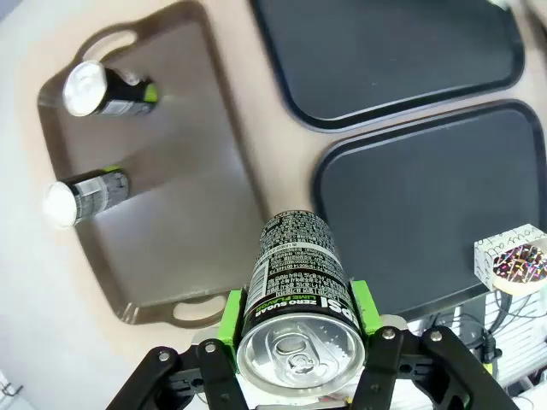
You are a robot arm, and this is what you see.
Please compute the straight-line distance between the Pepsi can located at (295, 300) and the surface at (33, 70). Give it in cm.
52.7 cm
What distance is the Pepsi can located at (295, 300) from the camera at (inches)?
4.4 in
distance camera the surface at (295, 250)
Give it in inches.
5.9 in
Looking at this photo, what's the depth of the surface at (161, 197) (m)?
0.384 m
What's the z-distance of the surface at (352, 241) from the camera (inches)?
14.7 in
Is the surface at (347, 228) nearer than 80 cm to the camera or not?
Yes
